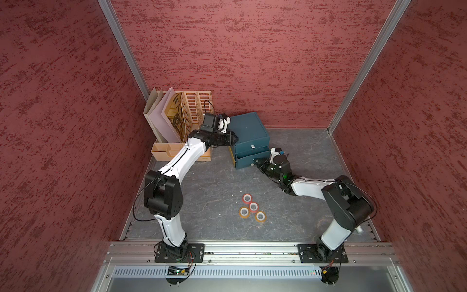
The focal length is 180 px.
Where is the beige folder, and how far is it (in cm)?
(155, 97), 97.9 cm
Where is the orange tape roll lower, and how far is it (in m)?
(260, 216), 0.859 m
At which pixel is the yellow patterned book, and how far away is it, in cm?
(176, 112), 102.9 cm
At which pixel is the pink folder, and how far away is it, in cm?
(156, 115), 91.2 cm
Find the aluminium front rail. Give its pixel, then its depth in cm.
(228, 254), 76.7 cm
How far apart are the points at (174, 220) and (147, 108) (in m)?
0.603
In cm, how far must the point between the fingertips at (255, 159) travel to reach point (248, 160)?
4.2
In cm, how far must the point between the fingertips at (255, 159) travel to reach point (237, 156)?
9.3
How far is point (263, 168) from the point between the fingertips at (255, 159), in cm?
10.6
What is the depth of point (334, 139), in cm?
125.2
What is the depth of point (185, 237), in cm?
66.9
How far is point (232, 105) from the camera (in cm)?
112.8
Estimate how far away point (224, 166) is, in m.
1.043
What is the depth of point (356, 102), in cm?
102.1
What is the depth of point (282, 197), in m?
0.924
